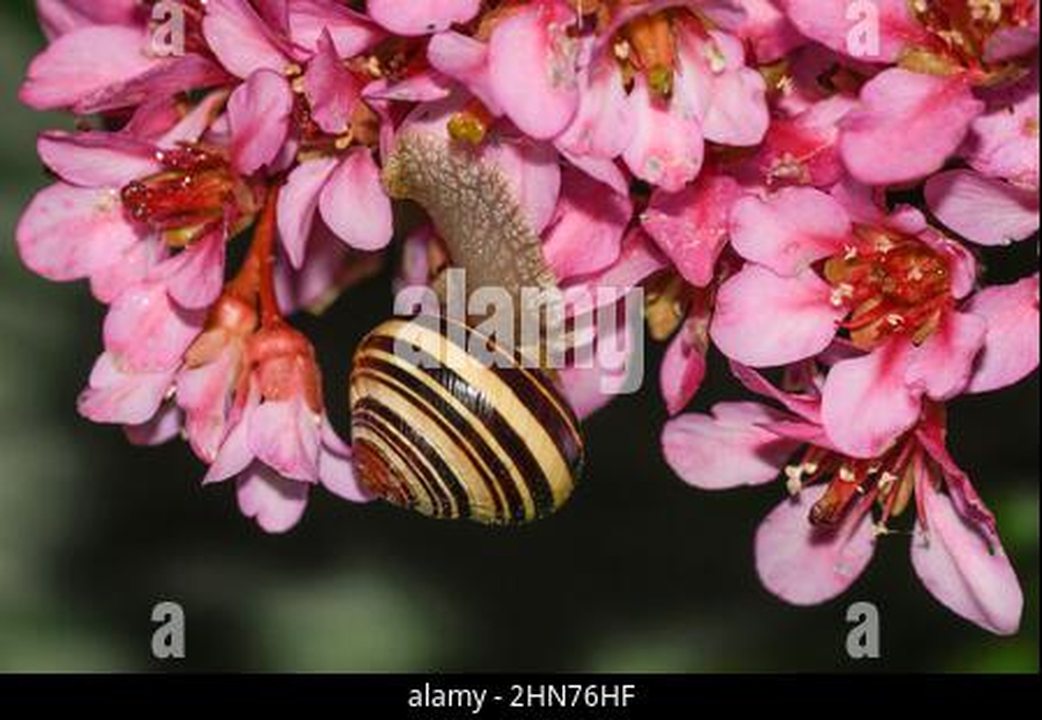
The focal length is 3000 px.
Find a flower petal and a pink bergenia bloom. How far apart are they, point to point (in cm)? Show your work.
Flower petal: pixel (964, 566), depth ~ 22.9 cm
Pink bergenia bloom: pixel (848, 503), depth ~ 23.6 cm
Offset in the image plane ~ 0.9 cm
Depth offset = 23.6 - 22.9 = 0.7 cm
Distance = sqrt(offset in the image plane**2 + depth offset**2) = sqrt(0.9**2 + 0.7**2) = 1.1 cm
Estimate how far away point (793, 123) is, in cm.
21.9
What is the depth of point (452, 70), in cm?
20.9
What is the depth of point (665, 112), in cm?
21.6
